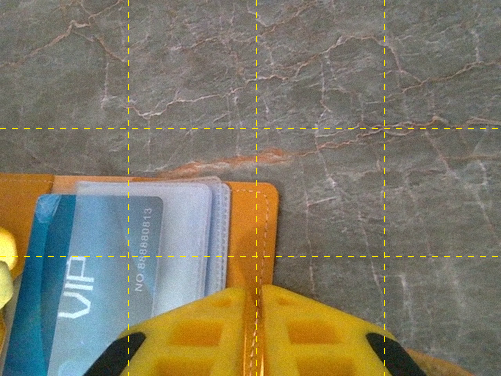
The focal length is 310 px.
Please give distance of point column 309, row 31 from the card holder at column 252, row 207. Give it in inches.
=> 2.8 inches
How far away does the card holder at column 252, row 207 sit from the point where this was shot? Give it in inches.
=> 4.0 inches
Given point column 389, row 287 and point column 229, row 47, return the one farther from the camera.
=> point column 229, row 47
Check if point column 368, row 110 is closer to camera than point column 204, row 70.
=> yes
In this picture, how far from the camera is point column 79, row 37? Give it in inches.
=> 6.0 inches
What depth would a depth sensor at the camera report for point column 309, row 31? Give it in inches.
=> 4.6 inches
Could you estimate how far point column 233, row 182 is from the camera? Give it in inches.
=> 4.3 inches
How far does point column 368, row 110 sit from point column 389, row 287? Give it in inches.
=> 2.2 inches
